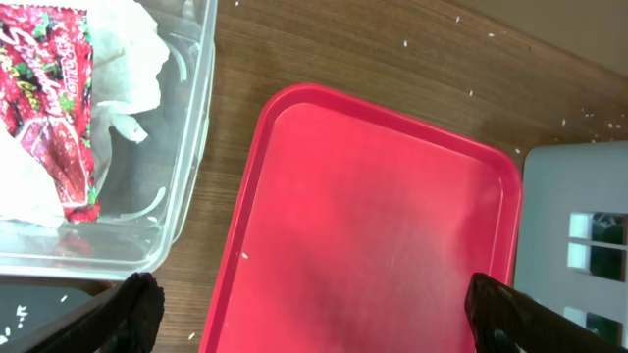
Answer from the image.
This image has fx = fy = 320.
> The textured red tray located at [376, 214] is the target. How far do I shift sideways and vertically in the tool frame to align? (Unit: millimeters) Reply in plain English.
The sideways and vertical offset from the gripper's axis to the textured red tray located at [376, 214] is 61 mm to the right and 98 mm down.
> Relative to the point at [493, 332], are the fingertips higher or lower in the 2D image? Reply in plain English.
In the 2D image, the fingertips appear higher than the point at [493, 332].
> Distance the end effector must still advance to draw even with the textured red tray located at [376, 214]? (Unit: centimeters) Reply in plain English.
In the gripper's forward direction, the gap from the tips to the textured red tray located at [376, 214] measures 19.4 cm.
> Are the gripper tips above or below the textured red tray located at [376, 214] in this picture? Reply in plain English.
In the picture, the gripper tips are below the textured red tray located at [376, 214].
